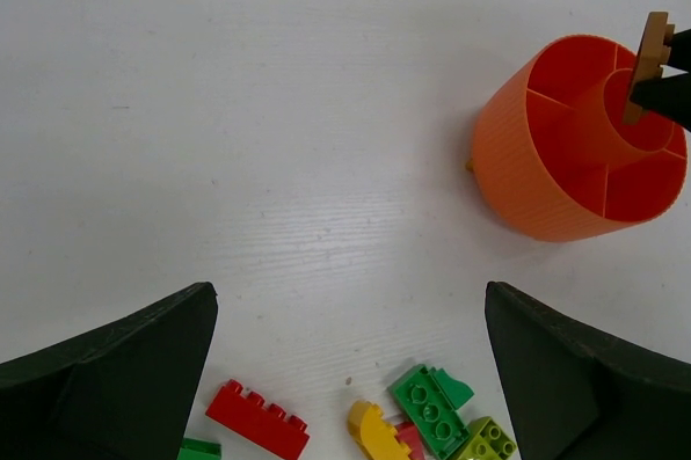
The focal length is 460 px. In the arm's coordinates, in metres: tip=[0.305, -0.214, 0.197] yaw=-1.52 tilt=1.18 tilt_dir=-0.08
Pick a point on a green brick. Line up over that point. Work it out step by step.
Green brick: pixel (484, 455)
Going straight down, the gripper lands at: (279, 332)
Error right in the picture ≈ 0.146 m
Error up in the picture ≈ -0.087 m
Picture right, in the arm's axes = (cos(yaw), sin(yaw)) = (cos(-1.52), sin(-1.52)) = (0.051, -0.999)
Picture up, in the arm's axes = (-sin(yaw), cos(yaw)) = (0.999, 0.051)
Move = error right × picture right + error up × picture up = 0.146 × (0.051, -0.999) + (-0.087) × (0.999, 0.051) = (-0.079, -0.150) m
Target = tip + move = (0.305, -0.214) + (-0.079, -0.150) = (0.226, -0.364) m
Length of the move = √((-0.079)² + (-0.150)²) = 0.170 m
Lined up before moving (within 0.02 m)? 0.170 ≥ 0.02, so no
